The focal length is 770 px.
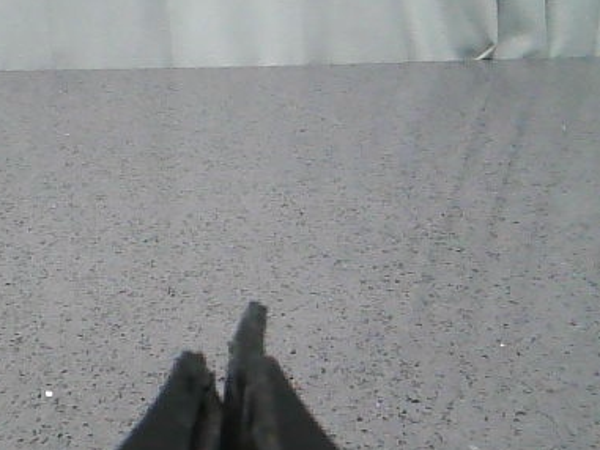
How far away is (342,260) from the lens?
0.47 metres

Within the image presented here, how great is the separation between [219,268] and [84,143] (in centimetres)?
22.9

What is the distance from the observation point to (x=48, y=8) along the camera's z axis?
762mm

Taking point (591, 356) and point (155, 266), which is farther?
point (155, 266)

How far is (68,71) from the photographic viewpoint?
0.79 metres

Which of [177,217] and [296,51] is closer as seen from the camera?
[177,217]

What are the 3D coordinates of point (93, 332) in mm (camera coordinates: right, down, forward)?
(-108, 57, 398)

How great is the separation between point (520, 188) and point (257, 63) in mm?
356

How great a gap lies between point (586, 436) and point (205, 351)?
17.8 centimetres

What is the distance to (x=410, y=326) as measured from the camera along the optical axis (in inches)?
16.27

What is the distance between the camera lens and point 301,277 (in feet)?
1.48

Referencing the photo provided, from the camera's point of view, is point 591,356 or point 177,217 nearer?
point 591,356

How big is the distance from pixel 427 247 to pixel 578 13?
468mm

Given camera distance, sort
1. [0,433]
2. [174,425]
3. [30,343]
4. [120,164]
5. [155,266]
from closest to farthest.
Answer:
[174,425], [0,433], [30,343], [155,266], [120,164]

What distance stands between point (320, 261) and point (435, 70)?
407mm

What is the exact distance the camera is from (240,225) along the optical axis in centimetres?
50.6

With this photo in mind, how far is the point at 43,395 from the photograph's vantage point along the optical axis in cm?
35.4

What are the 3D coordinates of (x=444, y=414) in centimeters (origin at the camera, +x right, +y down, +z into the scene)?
(6.5, 8.6, 35.5)

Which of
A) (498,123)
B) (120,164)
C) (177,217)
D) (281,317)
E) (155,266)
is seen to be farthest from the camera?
(498,123)

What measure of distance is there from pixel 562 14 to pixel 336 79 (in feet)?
0.82

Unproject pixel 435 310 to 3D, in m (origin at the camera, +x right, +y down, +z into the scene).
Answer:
(0.073, 0.047, 0.427)

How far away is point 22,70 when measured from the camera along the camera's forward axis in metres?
0.79

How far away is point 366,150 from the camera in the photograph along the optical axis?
62.2 centimetres
